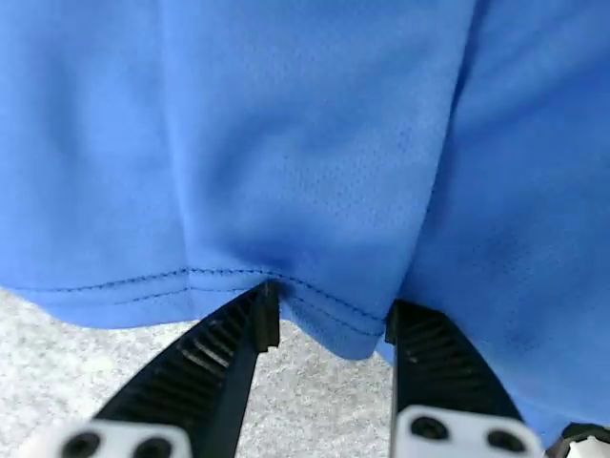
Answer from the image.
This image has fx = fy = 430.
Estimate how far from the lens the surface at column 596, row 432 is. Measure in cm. 17cm.
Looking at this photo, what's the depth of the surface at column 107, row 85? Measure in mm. 109mm.
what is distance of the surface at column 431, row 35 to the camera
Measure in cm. 9cm.
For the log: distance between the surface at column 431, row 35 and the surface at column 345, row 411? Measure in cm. 14cm.
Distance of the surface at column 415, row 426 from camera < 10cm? Yes.
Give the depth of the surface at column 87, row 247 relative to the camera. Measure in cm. 13cm.
